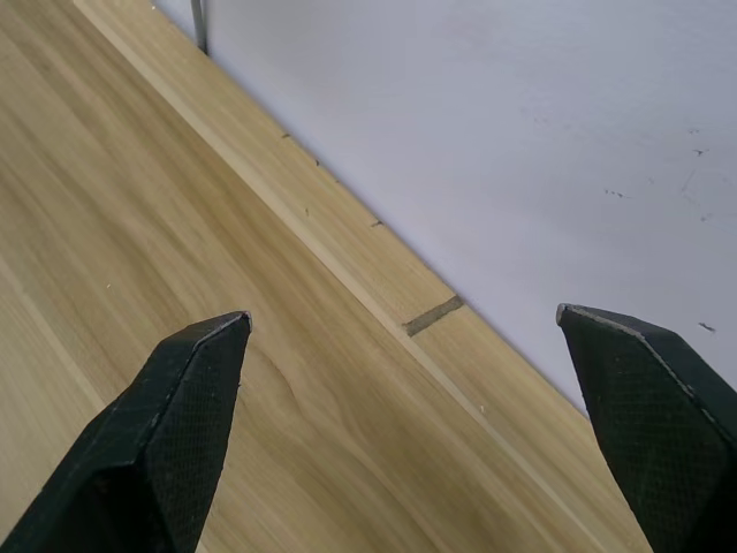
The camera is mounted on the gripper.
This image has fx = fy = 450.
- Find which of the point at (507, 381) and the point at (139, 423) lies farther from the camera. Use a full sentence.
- Between the point at (507, 381) and the point at (139, 423), the one lying at greater depth is the point at (507, 381).
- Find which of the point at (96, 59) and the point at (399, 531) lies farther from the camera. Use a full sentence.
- Between the point at (96, 59) and the point at (399, 531), the one lying at greater depth is the point at (96, 59).
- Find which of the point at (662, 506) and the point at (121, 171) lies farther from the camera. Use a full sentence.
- Between the point at (662, 506) and the point at (121, 171), the one lying at greater depth is the point at (121, 171).
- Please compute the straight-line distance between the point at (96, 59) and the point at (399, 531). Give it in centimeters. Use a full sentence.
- A string stretched from the point at (96, 59) to the point at (399, 531) would measure 39.2 centimetres.
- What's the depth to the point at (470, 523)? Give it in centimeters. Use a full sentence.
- The z-distance from the camera to the point at (470, 523) is 22.4 centimetres.
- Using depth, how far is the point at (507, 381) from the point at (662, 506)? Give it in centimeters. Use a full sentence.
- The real-world distance between the point at (507, 381) and the point at (662, 506) is approximately 20.7 centimetres.
